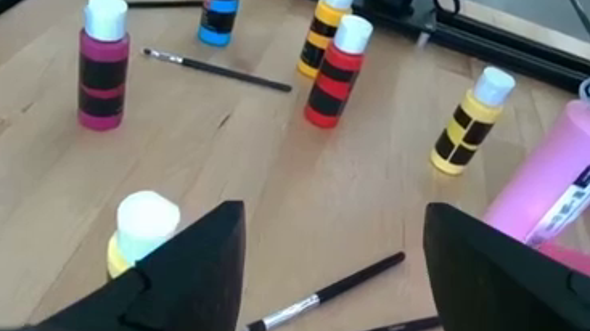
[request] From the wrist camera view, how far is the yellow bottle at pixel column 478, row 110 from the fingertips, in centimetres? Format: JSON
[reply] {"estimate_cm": 35.1}
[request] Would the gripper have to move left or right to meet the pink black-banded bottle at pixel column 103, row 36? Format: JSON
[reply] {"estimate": "left"}
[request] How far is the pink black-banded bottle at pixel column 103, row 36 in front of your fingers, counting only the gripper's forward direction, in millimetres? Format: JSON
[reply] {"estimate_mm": 255}
